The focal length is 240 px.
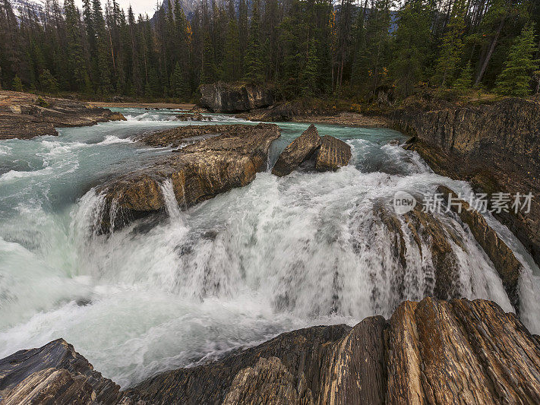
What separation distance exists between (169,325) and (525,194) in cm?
1006

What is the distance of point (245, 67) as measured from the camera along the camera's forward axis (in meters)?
42.4

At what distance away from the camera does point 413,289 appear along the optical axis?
6.08m

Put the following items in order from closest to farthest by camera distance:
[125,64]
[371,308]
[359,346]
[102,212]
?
[359,346]
[371,308]
[102,212]
[125,64]

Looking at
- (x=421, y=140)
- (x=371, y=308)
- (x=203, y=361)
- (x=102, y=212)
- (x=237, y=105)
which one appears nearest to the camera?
(x=203, y=361)

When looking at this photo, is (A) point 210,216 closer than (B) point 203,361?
No

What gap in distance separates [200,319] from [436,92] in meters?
29.2

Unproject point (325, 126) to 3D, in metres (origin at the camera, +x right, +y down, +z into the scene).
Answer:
(5.86, -8.20, 26.28)

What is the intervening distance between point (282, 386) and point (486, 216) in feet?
26.7

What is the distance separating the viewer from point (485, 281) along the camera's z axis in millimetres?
5965

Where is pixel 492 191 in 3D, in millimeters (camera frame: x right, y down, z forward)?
(6945, -360, 7934)

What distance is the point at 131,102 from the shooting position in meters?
46.5

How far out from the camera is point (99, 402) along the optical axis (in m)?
2.62

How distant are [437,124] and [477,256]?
7.09 meters

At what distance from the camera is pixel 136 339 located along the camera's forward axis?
4970 mm

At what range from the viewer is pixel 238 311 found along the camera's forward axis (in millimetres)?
6300

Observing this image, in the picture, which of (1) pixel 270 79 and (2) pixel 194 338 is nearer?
(2) pixel 194 338

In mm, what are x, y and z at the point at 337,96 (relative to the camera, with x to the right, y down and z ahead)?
(9800, -15685, 36034)

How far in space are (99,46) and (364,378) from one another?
7035 cm

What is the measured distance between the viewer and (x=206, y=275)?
6957mm

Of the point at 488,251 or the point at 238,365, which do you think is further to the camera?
the point at 488,251

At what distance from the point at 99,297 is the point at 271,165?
8858mm

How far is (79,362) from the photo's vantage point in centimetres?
290
